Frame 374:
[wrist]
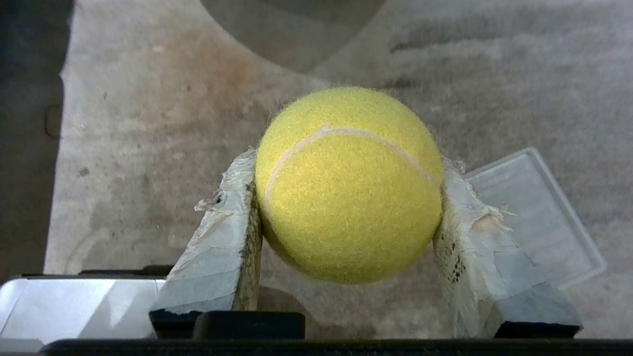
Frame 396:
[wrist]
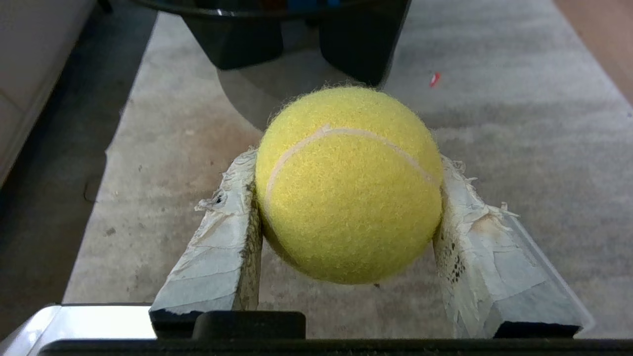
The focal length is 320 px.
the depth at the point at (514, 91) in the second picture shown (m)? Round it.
0.96m
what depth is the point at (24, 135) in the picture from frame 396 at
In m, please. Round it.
0.81m
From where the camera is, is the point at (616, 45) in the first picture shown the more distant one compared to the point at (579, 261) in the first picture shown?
Yes
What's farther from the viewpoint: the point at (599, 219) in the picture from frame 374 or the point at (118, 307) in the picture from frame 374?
The point at (599, 219) in the picture from frame 374
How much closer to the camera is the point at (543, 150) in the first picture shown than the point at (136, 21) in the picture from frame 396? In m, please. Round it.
0.60m
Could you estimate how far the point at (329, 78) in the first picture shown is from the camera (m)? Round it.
0.74m
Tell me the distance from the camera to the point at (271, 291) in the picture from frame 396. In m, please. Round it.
0.71m
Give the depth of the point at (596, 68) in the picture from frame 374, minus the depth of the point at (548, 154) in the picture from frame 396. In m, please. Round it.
-0.14m
